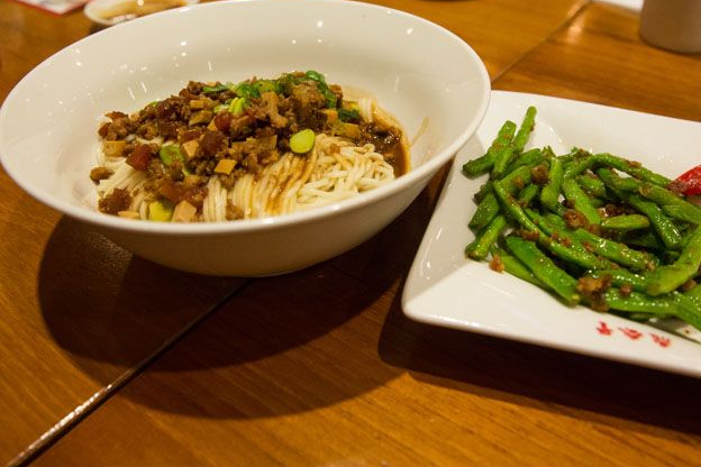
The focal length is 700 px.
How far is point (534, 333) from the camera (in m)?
0.224
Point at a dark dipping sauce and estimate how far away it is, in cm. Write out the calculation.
Position in the image: (139, 8)
Edges: (99, 16), (183, 0)
Span in the image = sqrt((183 - 99)^2 + (16 - 0)^2) = 86 px
True span ≈ 6.1 cm
Distance = focal length * true span / span in the image = 700 * 6.1 / 86 = 49.7 cm
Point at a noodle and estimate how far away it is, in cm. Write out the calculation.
Position in the image: (233, 148)
Edges: (91, 173), (403, 137)
Span in the image = sqrt((403 - 91)^2 + (173 - 137)^2) = 314 px
True span ≈ 13.4 cm
Distance = focal length * true span / span in the image = 700 * 13.4 / 314 = 29.9 cm
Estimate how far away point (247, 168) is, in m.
0.294
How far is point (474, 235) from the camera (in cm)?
26.9
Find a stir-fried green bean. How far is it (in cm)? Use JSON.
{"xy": [607, 236], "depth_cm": 27.3}
